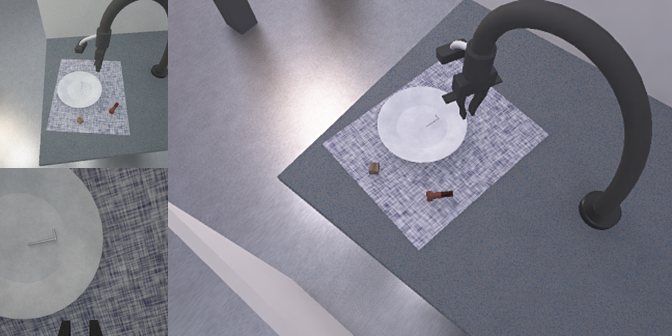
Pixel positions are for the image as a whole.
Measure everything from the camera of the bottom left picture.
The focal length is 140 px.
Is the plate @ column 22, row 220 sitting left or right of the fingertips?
Confirmed: left.
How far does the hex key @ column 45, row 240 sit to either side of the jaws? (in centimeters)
About 4.9 centimeters left.
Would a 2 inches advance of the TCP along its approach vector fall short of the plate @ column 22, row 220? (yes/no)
Yes
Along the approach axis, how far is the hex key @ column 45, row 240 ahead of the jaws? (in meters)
Around 0.096 meters to go.
